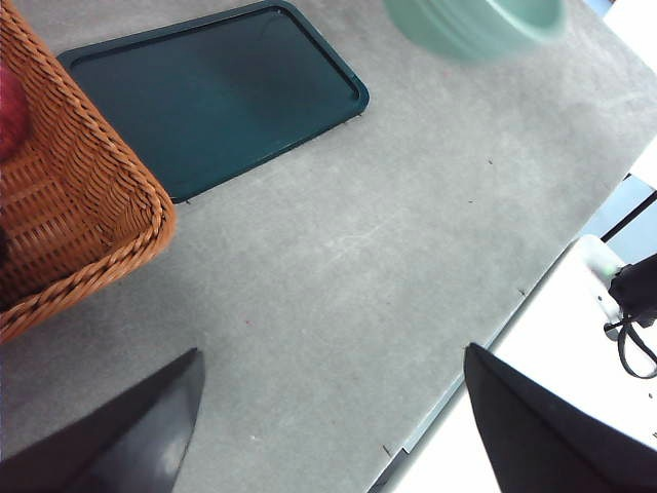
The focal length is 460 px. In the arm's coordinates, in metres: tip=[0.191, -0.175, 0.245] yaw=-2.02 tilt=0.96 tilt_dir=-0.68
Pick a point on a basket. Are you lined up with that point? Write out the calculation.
Basket: at (62, 205)
Going straight down, the gripper lands at: (230, 469)
Gap right in the image: about -0.141 m
Gap up in the image: about 0.161 m
Image right, in the arm's axes = (cos(yaw), sin(yaw)) = (cos(-2.02), sin(-2.02)) = (-0.434, -0.901)
Image up, in the arm's axes = (-sin(yaw), cos(yaw)) = (0.901, -0.434)
Move = gap right * image right + gap up * image up = -0.141 * (-0.434, -0.901) + 0.161 * (0.901, -0.434) = (0.206, 0.057) m
Goal = tip + move = (0.191, -0.175) + (0.206, 0.057) = (0.397, -0.118) m
Length of the move = sqrt(0.206^2 + 0.057^2) = 0.214 m
Lined up (within 0.02 m)? 0.214 >= 0.02, so no
